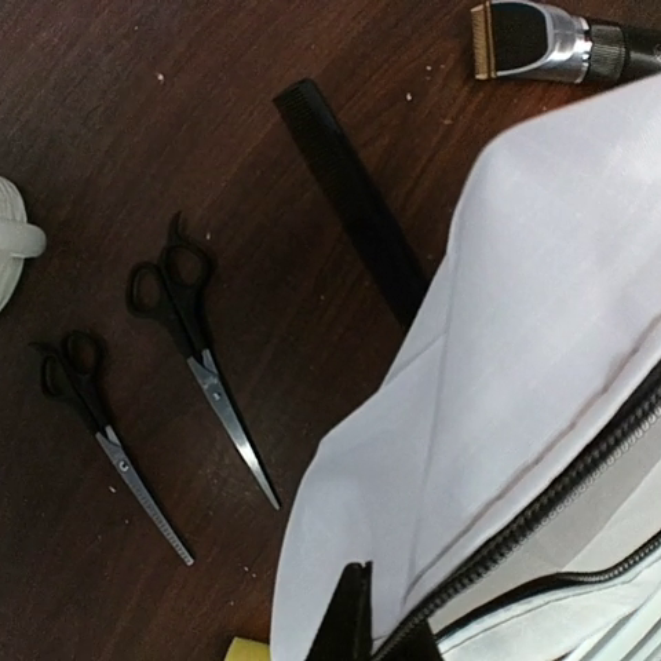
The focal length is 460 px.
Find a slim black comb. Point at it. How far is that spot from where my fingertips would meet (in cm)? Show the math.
Where the fingertips would meet: at (375, 585), depth: about 9.3 cm
Slim black comb: at (375, 233), depth: about 22.6 cm
Forward = object depth - fingertip depth = 22.6 - 9.3 = 13.3 cm
Right of the fingertips: about 0.1 cm
Down from the fingertips: about -10.8 cm
Straight-line distance = sqrt(forward^2 + right^2 + down^2) = sqrt(13.3^2 + 0.1^2 + (-10.8)^2) = 17.1 cm
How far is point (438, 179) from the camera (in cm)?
22.4
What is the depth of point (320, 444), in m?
0.21
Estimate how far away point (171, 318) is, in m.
0.23
